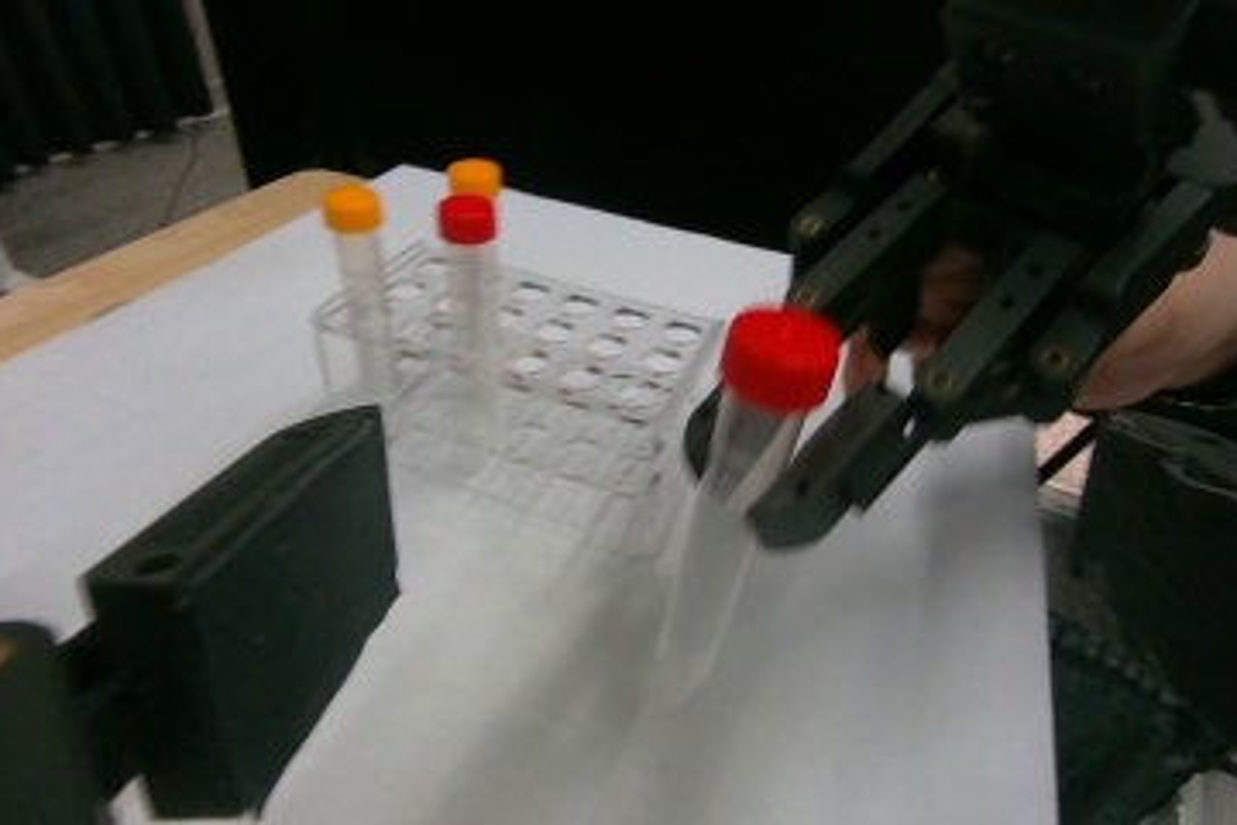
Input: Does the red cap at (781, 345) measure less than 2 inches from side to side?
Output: Yes.
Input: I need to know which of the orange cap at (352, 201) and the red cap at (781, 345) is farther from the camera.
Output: Given the orange cap at (352, 201) and the red cap at (781, 345), the farther one from the lens is the orange cap.
